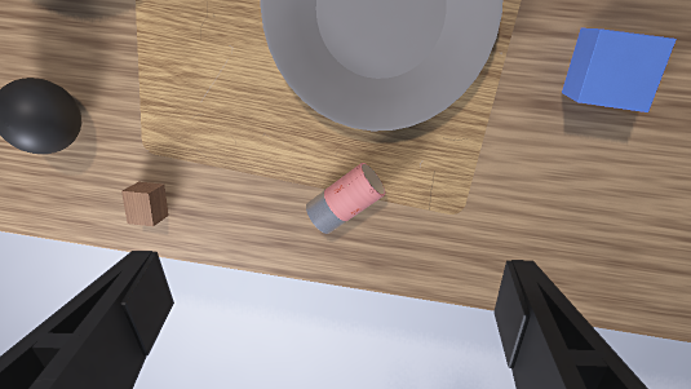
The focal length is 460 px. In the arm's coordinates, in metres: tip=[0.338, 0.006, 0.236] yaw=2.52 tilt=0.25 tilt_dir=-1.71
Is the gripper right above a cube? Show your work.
Cube: at (616, 69)
Where the gripper would land: (405, 102)
Offset right in the image ~ 0.135 m
Offset up in the image ~ 0.029 m
Image right, in the arm's axes = (cos(yaw), sin(yaw)) = (cos(2.52), sin(2.52)) = (-0.813, 0.582)
Image up, in the arm's axes = (-sin(yaw), cos(yaw)) = (-0.582, -0.813)
Move = offset right * image right + offset up * image up = 0.135 * (-0.813, 0.582) + 0.029 * (-0.582, -0.813) = (-0.127, 0.055) m
Target = tip + move = (0.338, 0.006) + (-0.127, 0.055) = (0.211, 0.061) m
Distance to move = sqrt((-0.127)**2 + 0.055**2) = 0.138 m
Lined up (within 0.02 m)? 0.138 >= 0.02, so no
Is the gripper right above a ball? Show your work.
Ball: at (36, 115)
Where the gripper would land: (405, 102)
Offset right in the image ~ -0.288 m
Offset up in the image ~ -0.012 m
Image right, in the arm's axes = (cos(yaw), sin(yaw)) = (cos(2.52), sin(2.52)) = (-0.813, 0.582)
Image up, in the arm's axes = (-sin(yaw), cos(yaw)) = (-0.582, -0.813)
Move = offset right * image right + offset up * image up = -0.288 * (-0.813, 0.582) + (-0.012) * (-0.582, -0.813) = (0.241, -0.158) m
Target = tip + move = (0.338, 0.006) + (0.241, -0.158) = (0.579, -0.152) m
Distance to move = sqrt(0.241**2 + (-0.158)**2) = 0.288 m
Lined up (within 0.02 m)? 0.288 >= 0.02, so no
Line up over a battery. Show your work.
Battery: at (345, 198)
Where the gripper would land: (405, 102)
Offset right in the image ~ -0.044 m
Offset up in the image ~ -0.074 m
Image right, in the arm's axes = (cos(yaw), sin(yaw)) = (cos(2.52), sin(2.52)) = (-0.813, 0.582)
Image up, in the arm's axes = (-sin(yaw), cos(yaw)) = (-0.582, -0.813)
Move = offset right * image right + offset up * image up = -0.044 * (-0.813, 0.582) + (-0.074) * (-0.582, -0.813) = (0.079, 0.035) m
Target = tip + move = (0.338, 0.006) + (0.079, 0.035) = (0.417, 0.041) m
Distance to move = sqrt(0.079**2 + 0.035**2) = 0.086 m
Lined up to begin with (within 0.02 m)? 0.086 >= 0.02, so no
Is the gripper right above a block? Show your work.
Block: at (145, 203)
Where the gripper would land: (405, 102)
Offset right in the image ~ -0.228 m
Offset up in the image ~ -0.093 m
Image right, in the arm's axes = (cos(yaw), sin(yaw)) = (cos(2.52), sin(2.52)) = (-0.813, 0.582)
Image up, in the arm's axes = (-sin(yaw), cos(yaw)) = (-0.582, -0.813)
Move = offset right * image right + offset up * image up = -0.228 * (-0.813, 0.582) + (-0.093) * (-0.582, -0.813) = (0.239, -0.057) m
Target = tip + move = (0.338, 0.006) + (0.239, -0.057) = (0.577, -0.051) m
Distance to move = sqrt(0.239**2 + (-0.057)**2) = 0.246 m
Lined up (within 0.02 m)? 0.246 >= 0.02, so no
